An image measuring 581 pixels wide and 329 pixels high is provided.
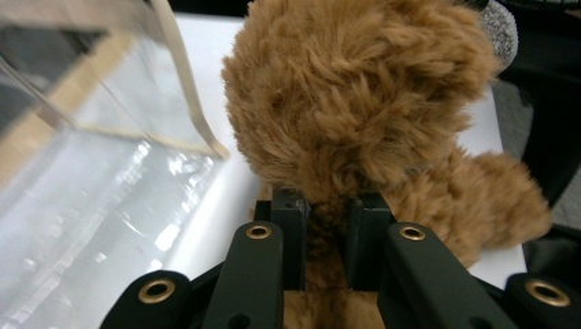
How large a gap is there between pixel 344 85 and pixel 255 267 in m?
0.05

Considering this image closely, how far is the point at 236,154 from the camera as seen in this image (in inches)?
12.54

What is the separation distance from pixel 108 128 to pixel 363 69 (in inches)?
13.93

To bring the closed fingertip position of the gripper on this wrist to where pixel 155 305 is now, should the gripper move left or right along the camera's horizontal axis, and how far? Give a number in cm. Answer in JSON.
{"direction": "left", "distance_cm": 3.3}

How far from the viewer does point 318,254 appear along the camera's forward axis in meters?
0.11

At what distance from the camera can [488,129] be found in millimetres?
316

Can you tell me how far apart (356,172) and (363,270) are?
1.12 inches

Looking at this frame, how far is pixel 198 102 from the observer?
0.755ft

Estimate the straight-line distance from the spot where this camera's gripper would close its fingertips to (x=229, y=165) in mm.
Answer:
212

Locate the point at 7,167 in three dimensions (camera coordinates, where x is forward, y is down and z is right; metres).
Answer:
(0.329, 0.004, -0.316)

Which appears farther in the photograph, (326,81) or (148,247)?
(148,247)

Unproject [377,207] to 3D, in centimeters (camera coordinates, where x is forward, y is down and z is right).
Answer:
(8.0, 1.2, 2.3)

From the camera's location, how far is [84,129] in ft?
1.15

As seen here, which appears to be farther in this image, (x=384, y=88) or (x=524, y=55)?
(x=524, y=55)

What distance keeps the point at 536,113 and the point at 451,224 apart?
1.078 feet

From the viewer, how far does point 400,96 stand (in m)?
0.08

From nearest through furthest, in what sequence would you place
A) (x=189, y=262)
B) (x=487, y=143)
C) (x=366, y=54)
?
(x=366, y=54)
(x=189, y=262)
(x=487, y=143)

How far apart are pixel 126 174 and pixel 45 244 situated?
9.2cm

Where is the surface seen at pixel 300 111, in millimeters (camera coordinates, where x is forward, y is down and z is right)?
(87, -15, 3)

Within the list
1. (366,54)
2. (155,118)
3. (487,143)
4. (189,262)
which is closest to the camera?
(366,54)

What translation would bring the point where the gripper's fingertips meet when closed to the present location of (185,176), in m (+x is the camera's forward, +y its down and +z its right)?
(0.193, 0.004, -0.118)

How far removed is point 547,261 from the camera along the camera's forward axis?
0.33 metres

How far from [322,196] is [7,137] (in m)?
0.44

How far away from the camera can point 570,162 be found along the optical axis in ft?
1.27

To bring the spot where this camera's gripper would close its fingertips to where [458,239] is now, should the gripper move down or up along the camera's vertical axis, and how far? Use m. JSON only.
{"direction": "down", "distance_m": 0.030}

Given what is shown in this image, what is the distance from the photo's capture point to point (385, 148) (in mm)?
87
